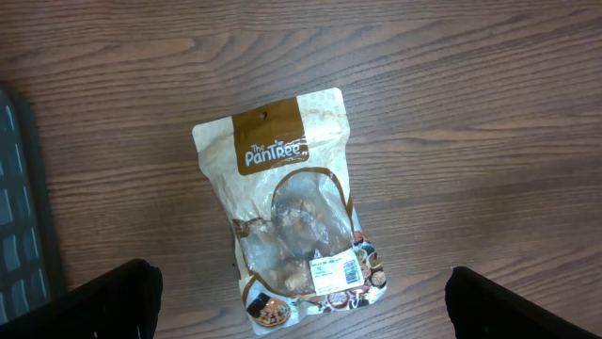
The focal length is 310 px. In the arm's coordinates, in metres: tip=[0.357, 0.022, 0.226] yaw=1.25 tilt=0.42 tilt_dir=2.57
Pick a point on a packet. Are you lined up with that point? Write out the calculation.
Packet: at (273, 161)
Spot straight below the gripper: (278, 194)
Gap right in the image ≈ -0.004 m
Gap up in the image ≈ 0.031 m
Image right, in the arm's axes = (cos(yaw), sin(yaw)) = (cos(1.25), sin(1.25)) = (0.315, 0.949)
Image up, in the arm's axes = (-sin(yaw), cos(yaw)) = (-0.949, 0.315)
Move = gap right · image right + gap up · image up = -0.004 · (0.315, 0.949) + 0.031 · (-0.949, 0.315) = (-0.031, 0.006) m
Target = tip + move = (0.357, 0.022) + (-0.031, 0.006) = (0.326, 0.028) m
Distance to move = √((-0.031)² + 0.006²) = 0.032 m
Lined up (within 0.02 m)? 0.032 ≥ 0.02, so no
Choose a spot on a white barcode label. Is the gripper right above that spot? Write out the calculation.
White barcode label: at (335, 269)
Spot straight below the gripper: (278, 194)
Gap right in the image ≈ 0.057 m
Gap up in the image ≈ -0.075 m
Image right, in the arm's axes = (cos(yaw), sin(yaw)) = (cos(1.25), sin(1.25)) = (0.315, 0.949)
Image up, in the arm's axes = (-sin(yaw), cos(yaw)) = (-0.949, 0.315)
Move = gap right · image right + gap up · image up = 0.057 · (0.315, 0.949) + (-0.075) · (-0.949, 0.315) = (0.089, 0.030) m
Target = tip + move = (0.357, 0.022) + (0.089, 0.030) = (0.446, 0.052) m
Distance to move = √(0.089² + 0.030²) = 0.094 m
Lined up (within 0.02 m)? 0.094 ≥ 0.02, so no
